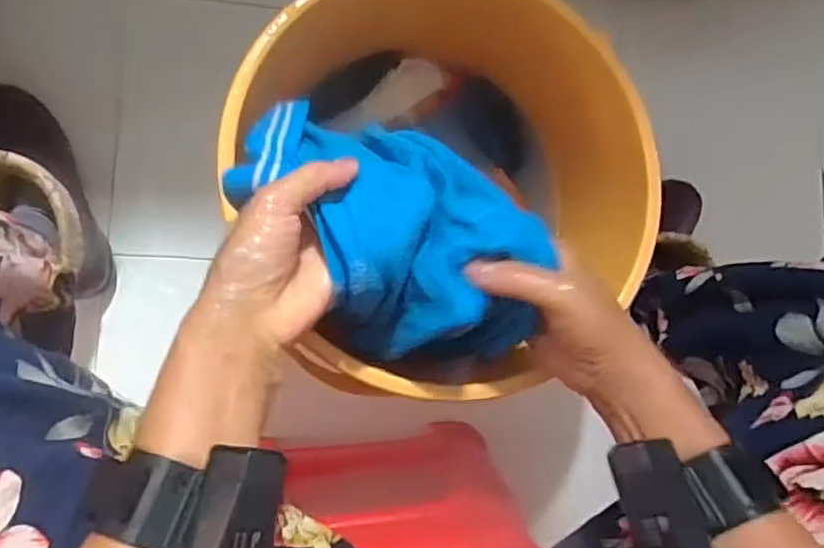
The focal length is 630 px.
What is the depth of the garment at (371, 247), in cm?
38.4
